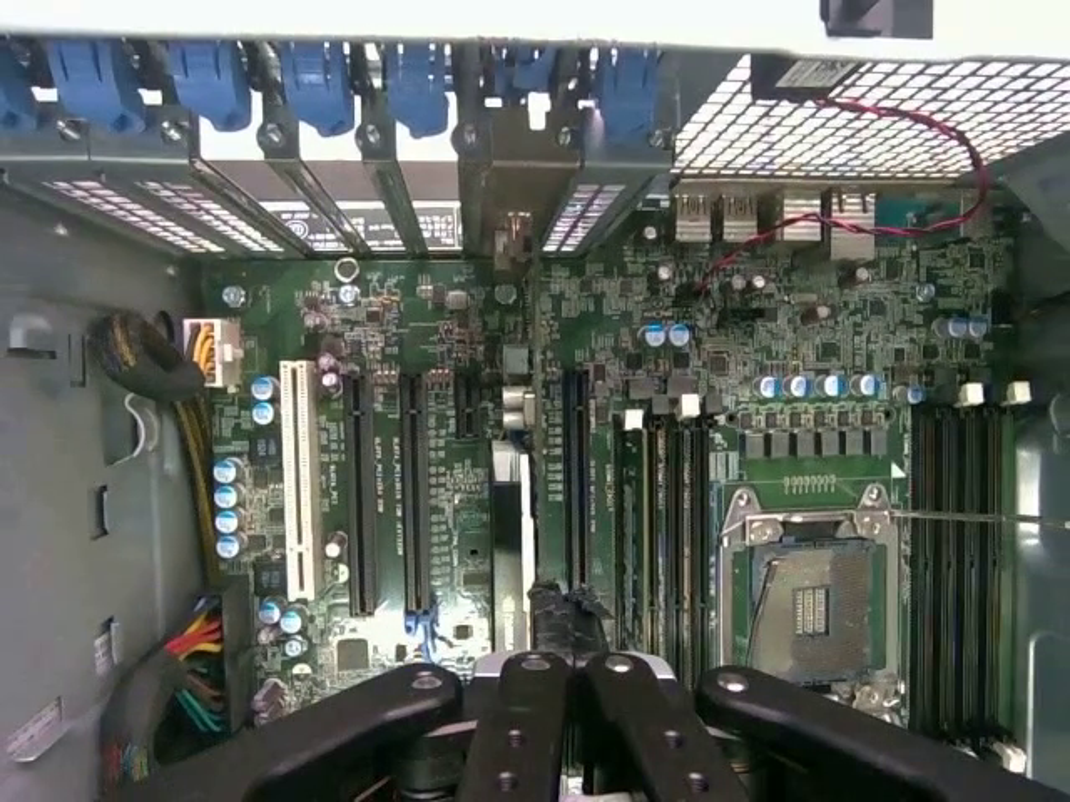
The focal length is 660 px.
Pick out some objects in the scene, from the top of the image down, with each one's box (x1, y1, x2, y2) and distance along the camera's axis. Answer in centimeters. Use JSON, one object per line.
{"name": "blue plastic clip", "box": [47, 40, 145, 134], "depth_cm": 12.1}
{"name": "blue plastic clip", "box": [167, 42, 251, 132], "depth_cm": 12.3}
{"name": "blue plastic clip", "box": [279, 42, 354, 137], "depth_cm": 12.3}
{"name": "blue plastic clip", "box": [383, 43, 448, 139], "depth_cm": 12.6}
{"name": "blue plastic clip", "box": [495, 47, 557, 99], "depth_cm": 13.2}
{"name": "blue plastic clip", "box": [595, 48, 657, 144], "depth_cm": 13.0}
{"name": "green motherboard", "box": [204, 232, 1011, 708], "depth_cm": 26.0}
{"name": "black cable bundle", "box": [89, 312, 221, 585], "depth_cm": 18.0}
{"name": "blue plastic clip", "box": [405, 603, 443, 663], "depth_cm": 25.0}
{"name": "black cable bundle", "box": [100, 648, 184, 795], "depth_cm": 18.0}

